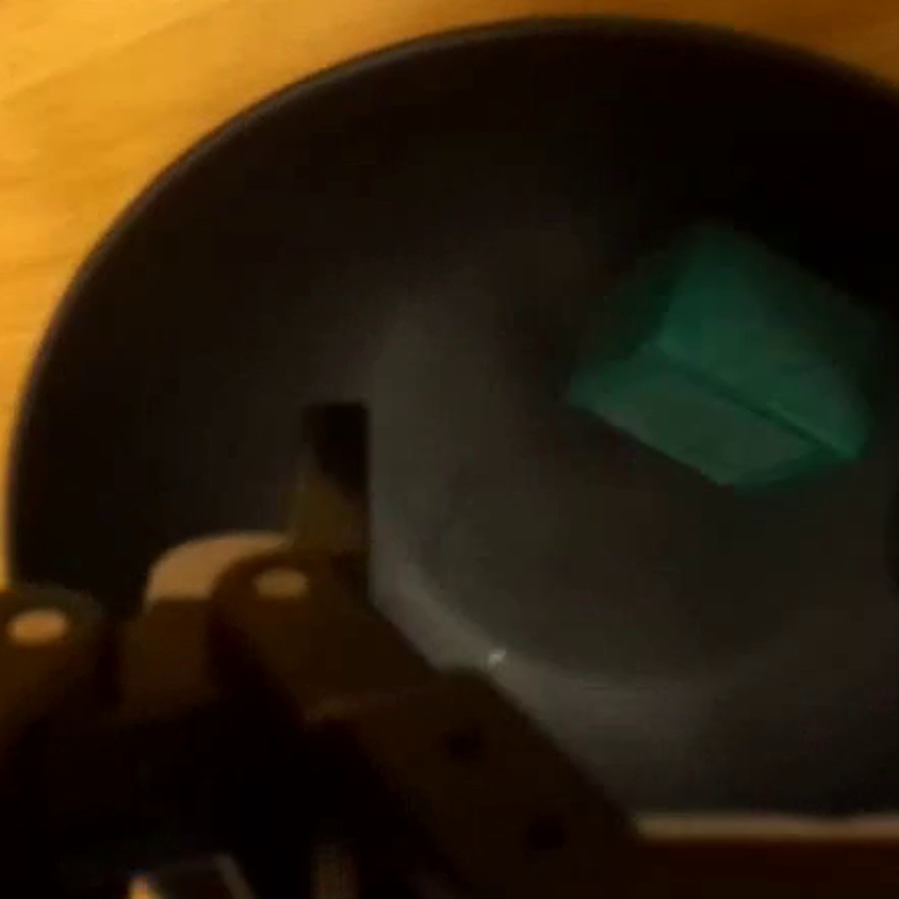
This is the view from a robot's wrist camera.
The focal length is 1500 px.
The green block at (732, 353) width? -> 0.042 m, roughly.
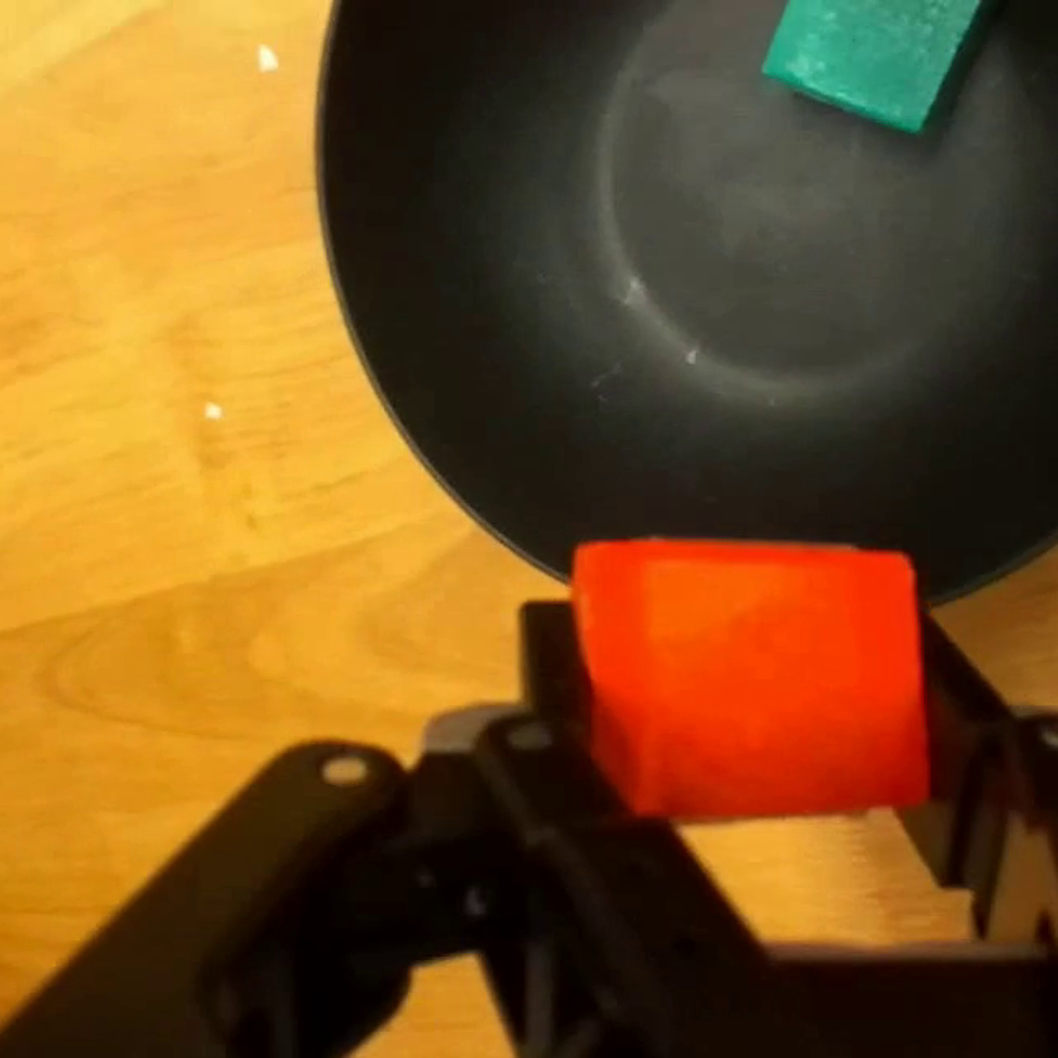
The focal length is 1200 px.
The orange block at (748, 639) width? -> 0.039 m, roughly.
